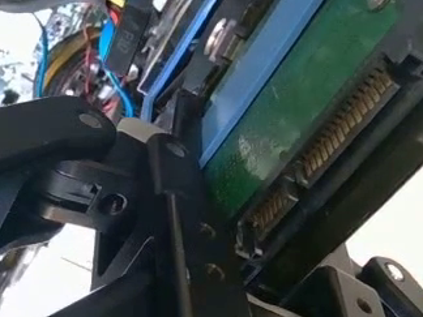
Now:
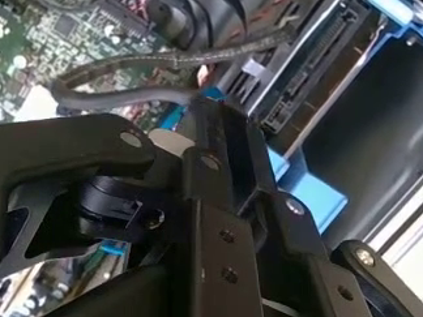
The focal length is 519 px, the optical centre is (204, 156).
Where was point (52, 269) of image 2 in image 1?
hidden
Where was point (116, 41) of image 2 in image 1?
out of view
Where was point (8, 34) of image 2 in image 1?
out of view
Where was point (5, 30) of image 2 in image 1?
out of view
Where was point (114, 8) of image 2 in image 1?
out of view
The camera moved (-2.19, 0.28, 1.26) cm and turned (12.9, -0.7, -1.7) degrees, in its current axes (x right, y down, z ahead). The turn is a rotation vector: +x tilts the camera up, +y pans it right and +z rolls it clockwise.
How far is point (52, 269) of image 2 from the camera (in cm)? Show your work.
Match in image 1: hidden, so can't triangulate
Depth by eye ≈ 39.0 cm
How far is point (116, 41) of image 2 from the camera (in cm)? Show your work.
Match in image 1: out of view, so can't triangulate
Depth by eye ≈ 32.9 cm
